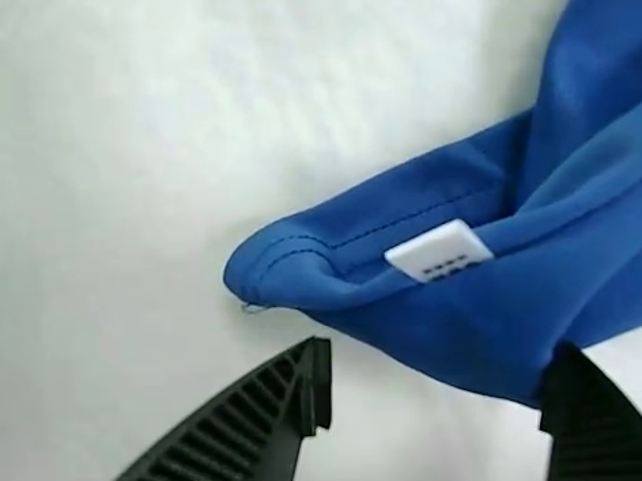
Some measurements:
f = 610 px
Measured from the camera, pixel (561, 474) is 87 mm away.
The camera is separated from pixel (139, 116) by 161 mm.
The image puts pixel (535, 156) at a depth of 133 mm.
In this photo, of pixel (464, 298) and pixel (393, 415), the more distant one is pixel (393, 415).
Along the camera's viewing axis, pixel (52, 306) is 182 mm out.
